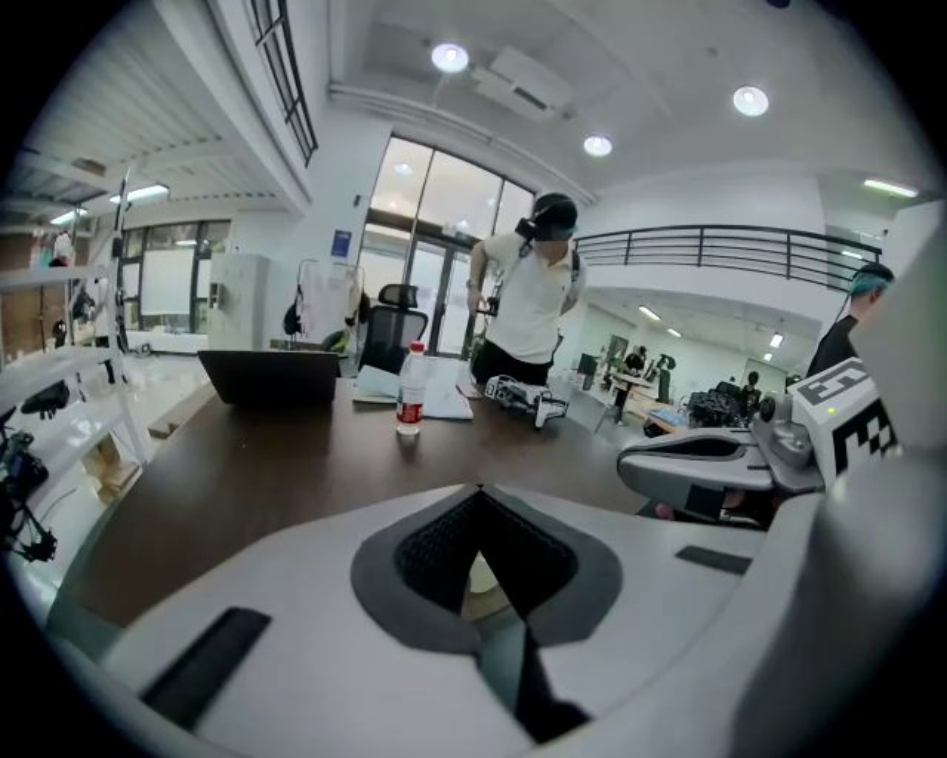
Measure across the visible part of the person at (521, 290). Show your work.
Actual span: about 55.9 cm
Edge pixels: (468, 294), (584, 286)
Span in pixels = sqrt((584 - 468)^2 + (294 - 286)^2) = 116 px
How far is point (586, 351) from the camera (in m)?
5.735
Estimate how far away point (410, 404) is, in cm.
49.6
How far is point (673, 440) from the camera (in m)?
0.149
